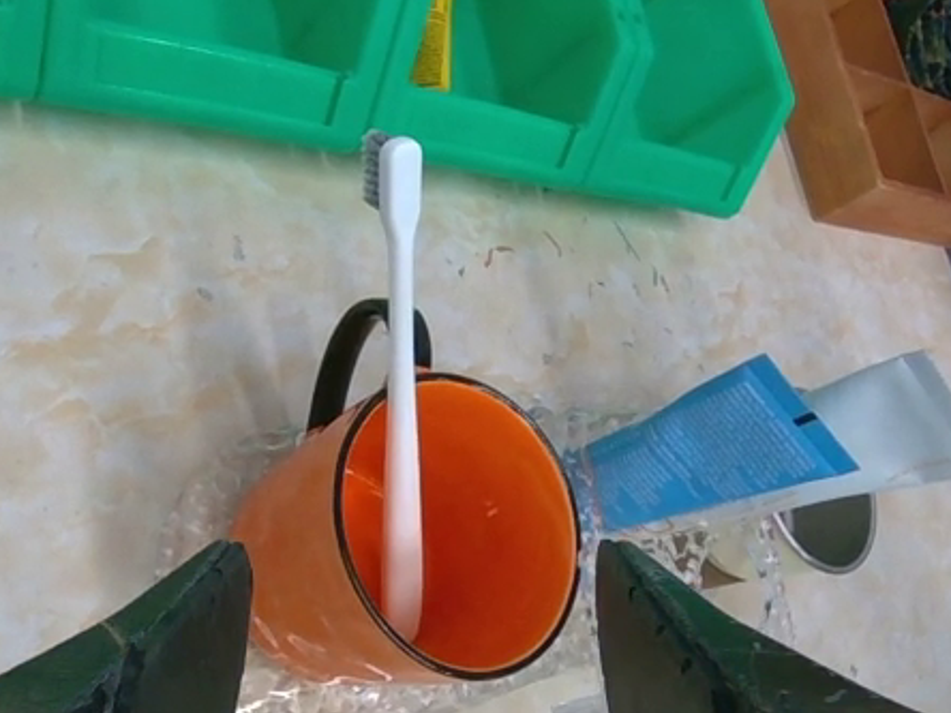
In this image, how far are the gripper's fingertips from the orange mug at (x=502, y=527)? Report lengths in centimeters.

15.9

